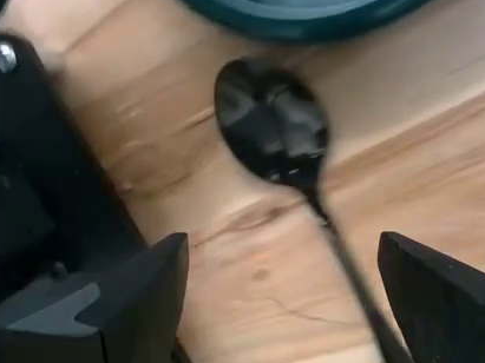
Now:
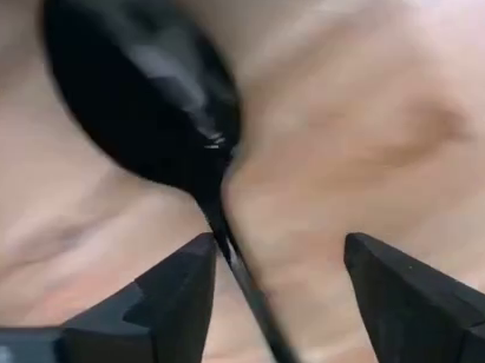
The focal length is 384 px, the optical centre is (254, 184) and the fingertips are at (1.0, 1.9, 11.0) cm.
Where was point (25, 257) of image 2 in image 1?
[237, 226]
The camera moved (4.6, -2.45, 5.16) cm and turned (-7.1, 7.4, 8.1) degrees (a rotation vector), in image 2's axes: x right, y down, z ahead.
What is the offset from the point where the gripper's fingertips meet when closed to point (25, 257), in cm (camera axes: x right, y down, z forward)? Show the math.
Same point in image 1: (237, 226)
Lens distortion: small
Corrected for the turn = (237, 226) rotated by (7.1, -7.4, -8.1) degrees = (190, 184)
Disparity in x = 190 - 25 = 165 px
Pixels from centre = 190 - 254 = -64 px
Depth = (focal length × move right - pixels from centre × move ahead) / disparity = (384 × 4.6 - (-64) × 5.16) / 165 = (1766.4 - (-330.24)) / 165 = 2096.64 / 165 = 12.7 cm
Right of the camera ≈ -7.7 cm
Down from the camera ≈ 2.5 cm
From the fingertips = (right, down, depth) - fingertips = (-7.7, 2.5, 12.7) - (1.0, 1.9, 11.0) = (-8.7, 0.6, 1.7) cm
Would closing now pinch that exact spot? no
